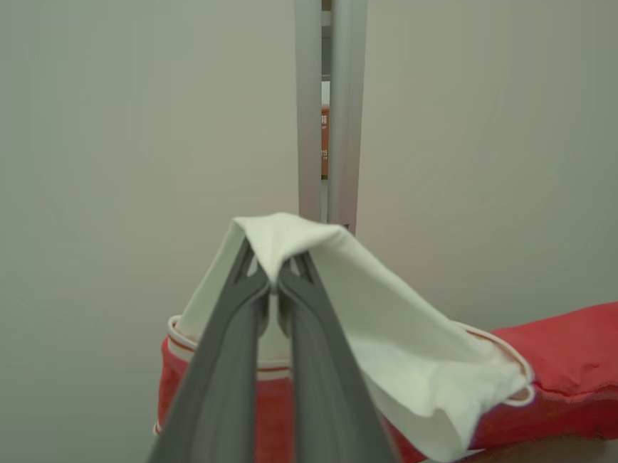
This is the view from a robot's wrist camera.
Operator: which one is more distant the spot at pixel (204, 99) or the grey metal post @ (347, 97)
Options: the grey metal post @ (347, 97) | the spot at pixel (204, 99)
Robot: the grey metal post @ (347, 97)
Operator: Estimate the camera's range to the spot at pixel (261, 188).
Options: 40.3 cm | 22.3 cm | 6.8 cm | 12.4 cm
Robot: 40.3 cm
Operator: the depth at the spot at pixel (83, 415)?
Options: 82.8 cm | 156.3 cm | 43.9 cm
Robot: 43.9 cm
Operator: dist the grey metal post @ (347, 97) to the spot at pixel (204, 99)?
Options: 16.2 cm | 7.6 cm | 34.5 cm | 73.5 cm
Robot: 16.2 cm
